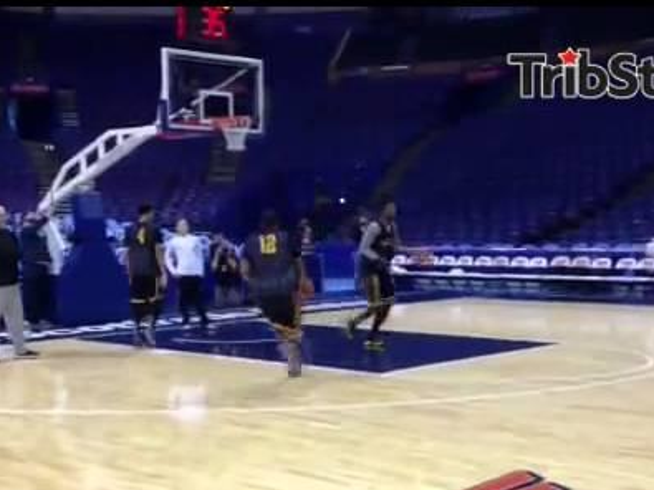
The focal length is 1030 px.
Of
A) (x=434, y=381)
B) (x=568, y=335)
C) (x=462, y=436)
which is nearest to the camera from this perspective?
(x=462, y=436)

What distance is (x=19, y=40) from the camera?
2795 centimetres

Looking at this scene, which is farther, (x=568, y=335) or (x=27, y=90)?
(x=27, y=90)

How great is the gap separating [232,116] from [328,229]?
9224mm

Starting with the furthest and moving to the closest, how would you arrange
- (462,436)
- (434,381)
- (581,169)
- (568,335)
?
(581,169)
(568,335)
(434,381)
(462,436)

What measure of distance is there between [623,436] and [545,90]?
21.7 meters

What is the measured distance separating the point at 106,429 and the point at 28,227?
6312 millimetres

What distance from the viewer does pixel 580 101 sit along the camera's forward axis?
25542 mm

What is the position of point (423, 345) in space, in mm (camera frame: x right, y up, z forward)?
(986, -1030, 10573)

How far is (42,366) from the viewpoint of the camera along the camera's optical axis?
9.26 m

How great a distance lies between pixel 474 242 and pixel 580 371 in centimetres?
1310

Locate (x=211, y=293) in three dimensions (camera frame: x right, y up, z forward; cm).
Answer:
(-177, -74, 1561)

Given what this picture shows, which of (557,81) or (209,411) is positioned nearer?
(209,411)

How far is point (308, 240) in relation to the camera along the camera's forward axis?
18.2m

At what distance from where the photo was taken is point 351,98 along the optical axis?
29.6 m

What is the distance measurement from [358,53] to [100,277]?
1860 centimetres

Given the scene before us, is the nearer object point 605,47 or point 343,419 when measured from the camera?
point 343,419

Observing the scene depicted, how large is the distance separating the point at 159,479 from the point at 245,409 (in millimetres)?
1877

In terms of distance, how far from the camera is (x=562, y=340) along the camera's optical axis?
436 inches

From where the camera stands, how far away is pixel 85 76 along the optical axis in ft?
93.2

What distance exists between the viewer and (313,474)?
531cm

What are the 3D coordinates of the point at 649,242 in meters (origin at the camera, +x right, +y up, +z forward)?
(5.68, 0.04, 18.37)

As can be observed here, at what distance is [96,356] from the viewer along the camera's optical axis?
988 centimetres
